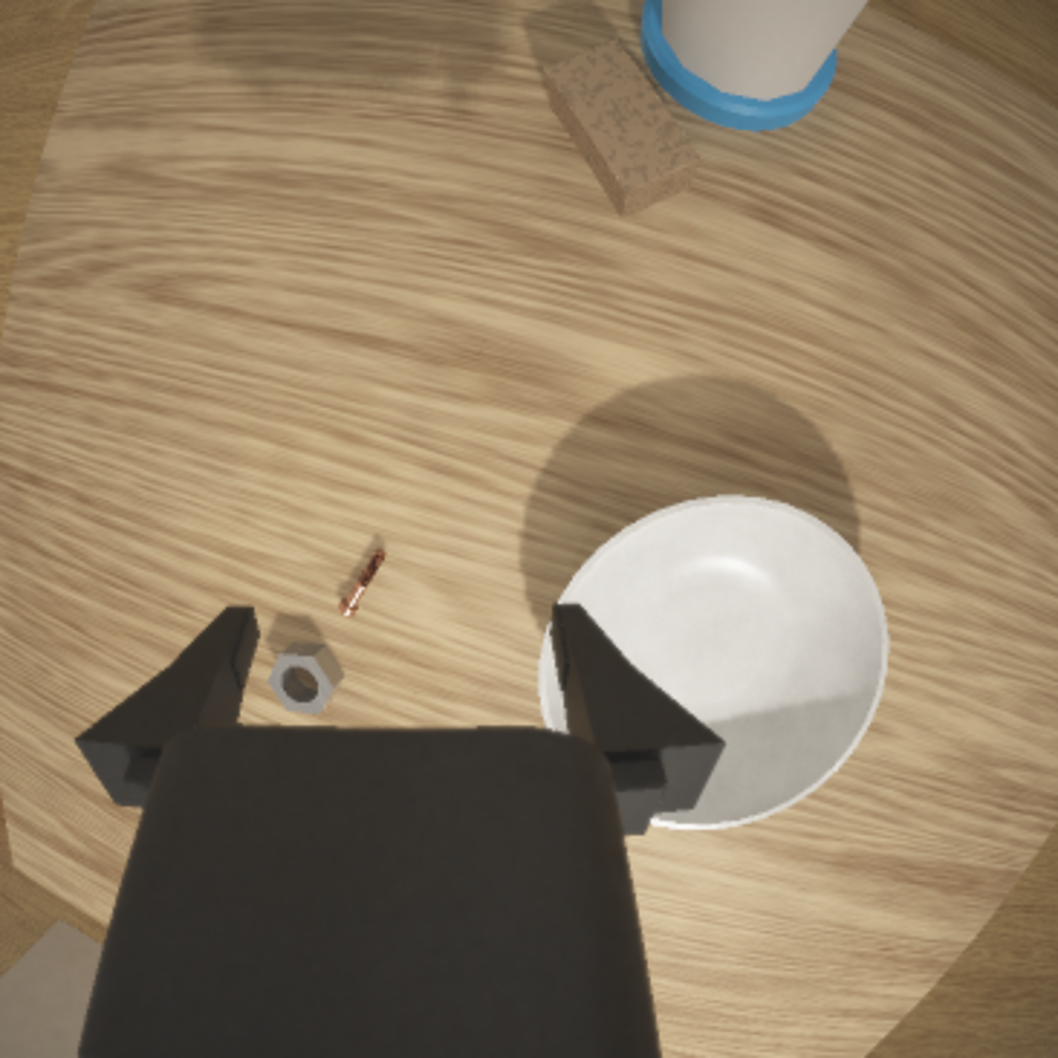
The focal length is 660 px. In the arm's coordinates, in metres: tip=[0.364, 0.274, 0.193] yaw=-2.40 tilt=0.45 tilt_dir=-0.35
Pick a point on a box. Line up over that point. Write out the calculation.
Box: at (620, 128)
Going straight down, the gripper lands at: (499, 504)
Gap right in the image ≈ 0.054 m
Gap up in the image ≈ 0.157 m
Image right, in the arm's axes = (cos(yaw), sin(yaw)) = (cos(-2.40), sin(-2.40)) = (-0.737, -0.675)
Image up, in the arm's axes = (-sin(yaw), cos(yaw)) = (0.675, -0.737)
Move = gap right × image right + gap up × image up = 0.054 × (-0.737, -0.675) + 0.157 × (0.675, -0.737) = (0.066, -0.152) m
Goal = tip + move = (0.364, 0.274) + (0.066, -0.152) = (0.430, 0.122) m
Length of the move = √(0.066² + (-0.152)²) = 0.166 m
Lined up already (within 0.02 m)? 0.166 ≥ 0.02, so no
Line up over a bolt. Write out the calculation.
Bolt: at (362, 585)
Going straight down, the gripper lands at: (499, 504)
Gap right in the image ≈ -0.064 m
Gap up in the image ≈ -0.039 m
Image right, in the arm's axes = (cos(yaw), sin(yaw)) = (cos(-2.40), sin(-2.40)) = (-0.737, -0.675)
Image up, in the arm's axes = (-sin(yaw), cos(yaw)) = (0.675, -0.737)
Move = gap right × image right + gap up × image up = -0.064 × (-0.737, -0.675) + (-0.039) × (0.675, -0.737) = (0.021, 0.072) m
Goal = tip + move = (0.364, 0.274) + (0.021, 0.072) = (0.385, 0.346) m
Length of the move = √(0.021² + 0.072²) = 0.075 m
Lined up already (within 0.02 m)? 0.075 ≥ 0.02, so no
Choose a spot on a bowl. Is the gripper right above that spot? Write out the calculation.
Bowl: at (741, 643)
Going straight down, the gripper lands at: (499, 504)
Gap right in the image ≈ 0.116 m
Gap up in the image ≈ -0.060 m
Image right, in the arm's axes = (cos(yaw), sin(yaw)) = (cos(-2.40), sin(-2.40)) = (-0.737, -0.675)
Image up, in the arm's axes = (-sin(yaw), cos(yaw)) = (0.675, -0.737)
Move = gap right × image right + gap up × image up = 0.116 × (-0.737, -0.675) + (-0.060) × (0.675, -0.737) = (-0.126, -0.034) m
Goal = tip + move = (0.364, 0.274) + (-0.126, -0.034) = (0.238, 0.240) m
Length of the move = √((-0.126)² + (-0.034)²) = 0.131 m
Lined up (within 0.02 m)? 0.131 ≥ 0.02, so no
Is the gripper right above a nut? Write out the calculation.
Nut: at (296, 689)
Going straight down, the gripper lands at: (499, 504)
Gap right in the image ≈ -0.103 m
Gap up in the image ≈ -0.098 m
Image right, in the arm's axes = (cos(yaw), sin(yaw)) = (cos(-2.40), sin(-2.40)) = (-0.737, -0.675)
Image up, in the arm's axes = (-sin(yaw), cos(yaw)) = (0.675, -0.737)
Move = gap right × image right + gap up × image up = -0.103 × (-0.737, -0.675) + (-0.098) × (0.675, -0.737) = (0.010, 0.142) m
Goal = tip + move = (0.364, 0.274) + (0.010, 0.142) = (0.374, 0.416) m
Length of the move = √(0.010² + 0.142²) = 0.142 m
Lined up (within 0.02 m)? 0.142 ≥ 0.02, so no
